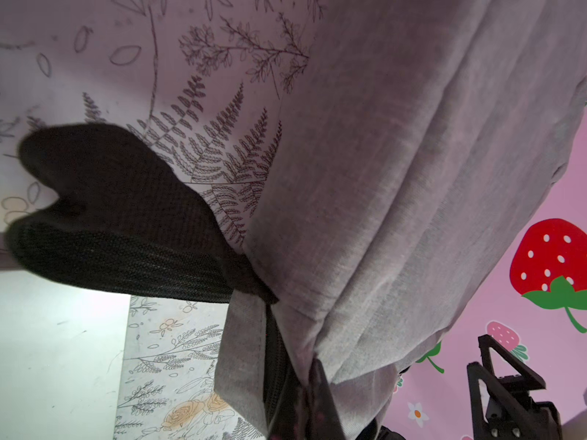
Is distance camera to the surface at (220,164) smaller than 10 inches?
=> Yes.
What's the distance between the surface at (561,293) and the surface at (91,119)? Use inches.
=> 31.3
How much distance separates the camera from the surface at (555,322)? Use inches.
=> 19.5
